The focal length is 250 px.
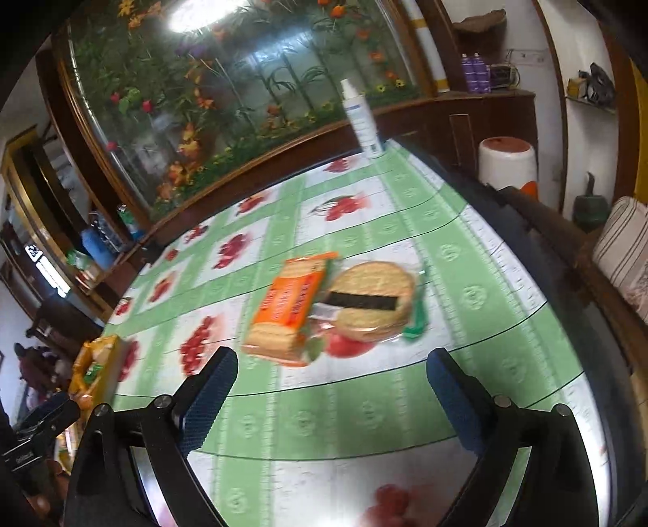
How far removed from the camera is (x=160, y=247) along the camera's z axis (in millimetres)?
632

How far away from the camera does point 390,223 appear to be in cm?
28.2

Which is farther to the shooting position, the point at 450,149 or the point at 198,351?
the point at 450,149

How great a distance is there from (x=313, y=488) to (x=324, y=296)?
0.491 feet

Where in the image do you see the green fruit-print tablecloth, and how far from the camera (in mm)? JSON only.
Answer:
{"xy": [405, 405], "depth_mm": 140}

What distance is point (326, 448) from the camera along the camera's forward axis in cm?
13.7

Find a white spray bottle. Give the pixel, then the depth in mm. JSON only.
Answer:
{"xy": [362, 121], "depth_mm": 402}

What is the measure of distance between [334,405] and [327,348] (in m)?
0.051

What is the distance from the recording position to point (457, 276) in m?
0.193

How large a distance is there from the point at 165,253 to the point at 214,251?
0.307 m

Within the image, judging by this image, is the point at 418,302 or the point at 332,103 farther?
the point at 332,103

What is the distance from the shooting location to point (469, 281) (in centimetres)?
18.4

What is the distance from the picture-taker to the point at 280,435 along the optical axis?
155 mm

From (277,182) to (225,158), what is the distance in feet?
2.733

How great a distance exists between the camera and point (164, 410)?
60mm

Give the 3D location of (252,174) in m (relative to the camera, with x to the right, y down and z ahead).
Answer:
(-0.393, -0.531, 1.143)

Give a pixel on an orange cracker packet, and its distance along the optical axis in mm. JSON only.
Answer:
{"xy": [290, 307], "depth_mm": 217}

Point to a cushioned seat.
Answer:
[624, 251]

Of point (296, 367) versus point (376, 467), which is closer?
point (376, 467)

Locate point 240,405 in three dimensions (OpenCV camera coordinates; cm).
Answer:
(-7.7, 10.9, 18.5)

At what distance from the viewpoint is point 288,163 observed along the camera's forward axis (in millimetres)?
1128
